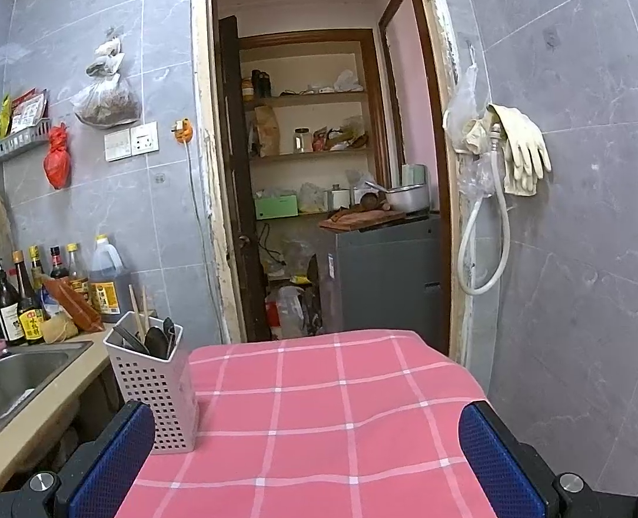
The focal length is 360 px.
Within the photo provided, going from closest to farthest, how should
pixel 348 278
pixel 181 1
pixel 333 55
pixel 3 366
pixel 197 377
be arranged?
pixel 197 377 < pixel 3 366 < pixel 181 1 < pixel 348 278 < pixel 333 55

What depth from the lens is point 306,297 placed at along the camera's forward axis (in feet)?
6.71

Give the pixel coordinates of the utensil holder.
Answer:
(156,392)

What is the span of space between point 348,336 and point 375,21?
216.1 centimetres

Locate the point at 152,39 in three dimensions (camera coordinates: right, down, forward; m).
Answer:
(-0.476, -0.669, 0.846)

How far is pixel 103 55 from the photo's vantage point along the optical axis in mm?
776

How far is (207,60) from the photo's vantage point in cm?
88.5

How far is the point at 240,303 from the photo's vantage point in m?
1.05

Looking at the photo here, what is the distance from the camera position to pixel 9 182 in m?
0.87

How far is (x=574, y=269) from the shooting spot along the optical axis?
0.68 meters

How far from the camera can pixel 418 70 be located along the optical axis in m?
1.53

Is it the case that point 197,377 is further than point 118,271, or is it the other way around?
point 118,271

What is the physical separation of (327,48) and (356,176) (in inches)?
35.39

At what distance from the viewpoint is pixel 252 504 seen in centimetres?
29.8

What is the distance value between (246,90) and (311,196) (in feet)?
2.59

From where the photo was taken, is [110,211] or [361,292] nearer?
[110,211]

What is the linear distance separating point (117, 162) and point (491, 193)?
102.3cm

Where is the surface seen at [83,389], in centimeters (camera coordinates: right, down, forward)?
(-45.5, 24.0, 55.7)
